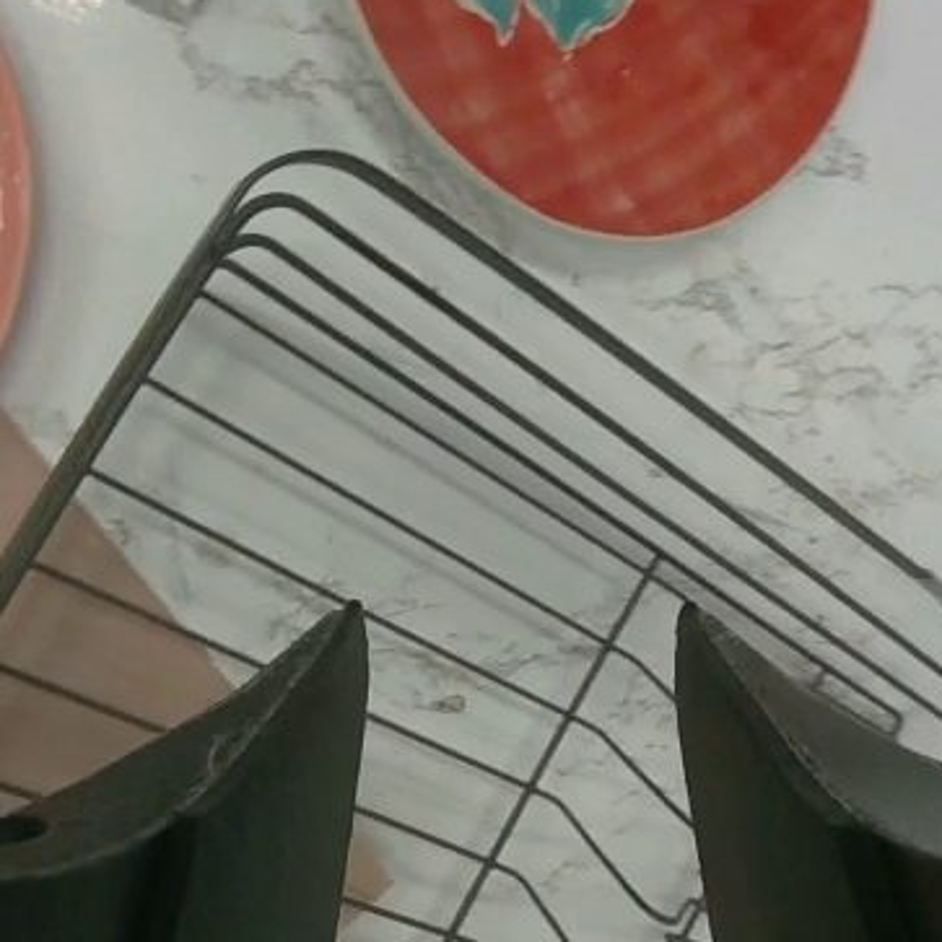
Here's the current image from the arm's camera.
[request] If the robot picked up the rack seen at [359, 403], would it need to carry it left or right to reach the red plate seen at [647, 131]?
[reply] right
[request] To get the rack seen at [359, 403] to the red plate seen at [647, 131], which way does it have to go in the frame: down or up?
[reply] up
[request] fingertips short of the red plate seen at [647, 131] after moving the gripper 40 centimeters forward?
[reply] no
